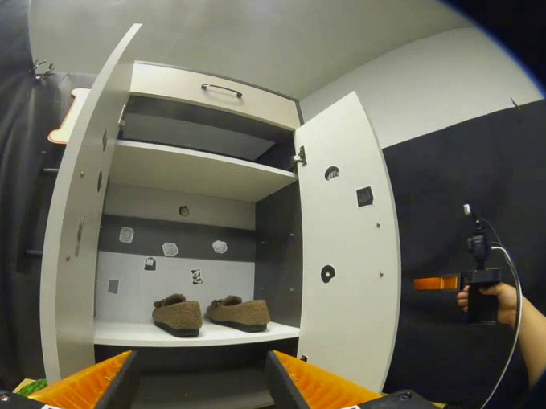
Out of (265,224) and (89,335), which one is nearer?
(89,335)

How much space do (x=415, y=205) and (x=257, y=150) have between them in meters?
0.75

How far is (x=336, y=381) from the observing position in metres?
0.10

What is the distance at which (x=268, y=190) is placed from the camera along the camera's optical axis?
0.77 m

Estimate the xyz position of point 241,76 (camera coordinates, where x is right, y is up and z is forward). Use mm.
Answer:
(-167, 1144, 1788)

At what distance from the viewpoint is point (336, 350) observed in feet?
1.35

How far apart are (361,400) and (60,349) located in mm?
223

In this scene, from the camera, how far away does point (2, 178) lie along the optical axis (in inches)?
18.03

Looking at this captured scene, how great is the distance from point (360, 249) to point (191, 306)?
0.34 m

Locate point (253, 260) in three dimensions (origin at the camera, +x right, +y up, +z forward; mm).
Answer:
(-58, -202, 799)

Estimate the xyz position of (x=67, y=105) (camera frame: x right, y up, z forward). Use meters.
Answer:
(-0.711, 0.473, 0.673)

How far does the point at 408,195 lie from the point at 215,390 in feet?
3.71

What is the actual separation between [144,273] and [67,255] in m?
0.49

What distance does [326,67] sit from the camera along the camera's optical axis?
1.72m

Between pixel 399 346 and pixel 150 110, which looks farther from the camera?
pixel 399 346

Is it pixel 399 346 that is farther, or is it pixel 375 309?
pixel 399 346

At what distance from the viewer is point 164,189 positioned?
717 millimetres

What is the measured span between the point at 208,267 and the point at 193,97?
0.54m

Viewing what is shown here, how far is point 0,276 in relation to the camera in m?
0.38

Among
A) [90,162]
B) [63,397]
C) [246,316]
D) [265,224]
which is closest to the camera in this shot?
[63,397]

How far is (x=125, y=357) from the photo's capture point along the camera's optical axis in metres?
0.11

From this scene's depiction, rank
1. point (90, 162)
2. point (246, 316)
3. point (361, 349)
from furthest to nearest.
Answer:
point (246, 316)
point (361, 349)
point (90, 162)

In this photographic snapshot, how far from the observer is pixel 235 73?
174.5 centimetres
